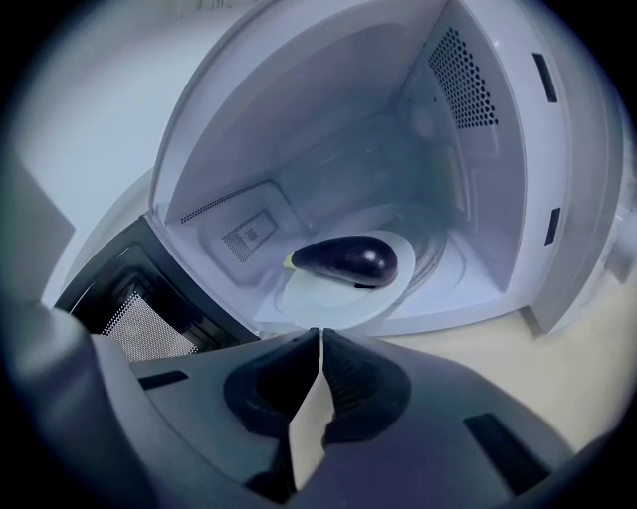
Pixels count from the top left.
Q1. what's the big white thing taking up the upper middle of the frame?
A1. It's a microwave oven.

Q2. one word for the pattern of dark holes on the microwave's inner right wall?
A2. dotted

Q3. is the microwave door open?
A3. yes, it's open

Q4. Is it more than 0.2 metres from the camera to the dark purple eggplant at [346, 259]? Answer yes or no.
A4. no

